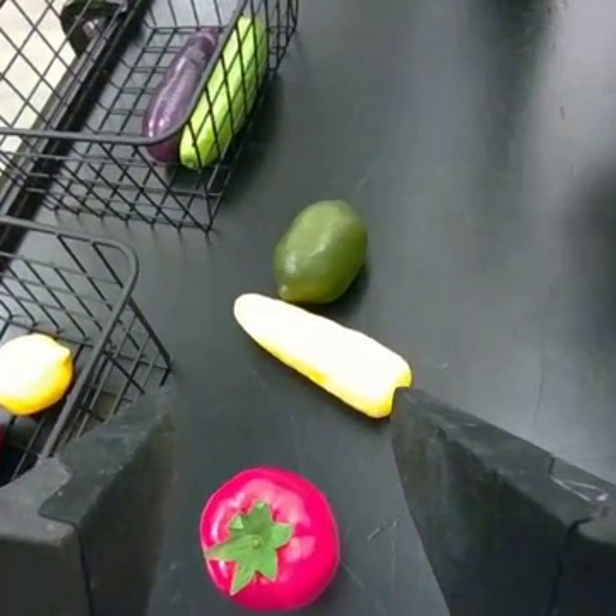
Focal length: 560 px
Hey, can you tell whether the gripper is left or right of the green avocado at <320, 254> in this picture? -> left
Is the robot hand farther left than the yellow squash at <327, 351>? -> Yes.
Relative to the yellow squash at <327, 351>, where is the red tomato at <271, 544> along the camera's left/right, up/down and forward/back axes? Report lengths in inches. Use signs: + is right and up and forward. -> (-1.4, -3.3, -2.6)
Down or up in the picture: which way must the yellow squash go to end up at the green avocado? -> up
